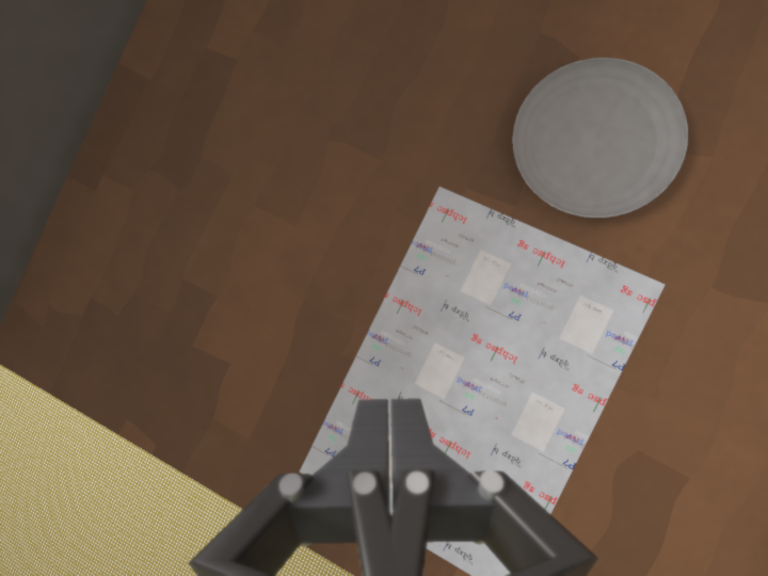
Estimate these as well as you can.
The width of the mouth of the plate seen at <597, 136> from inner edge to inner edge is 13.7 centimetres.
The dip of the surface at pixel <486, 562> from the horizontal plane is 0 deg.
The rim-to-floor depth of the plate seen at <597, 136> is 1.1 centimetres.
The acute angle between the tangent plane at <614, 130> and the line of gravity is 90 deg.
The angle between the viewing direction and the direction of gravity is 10 deg.
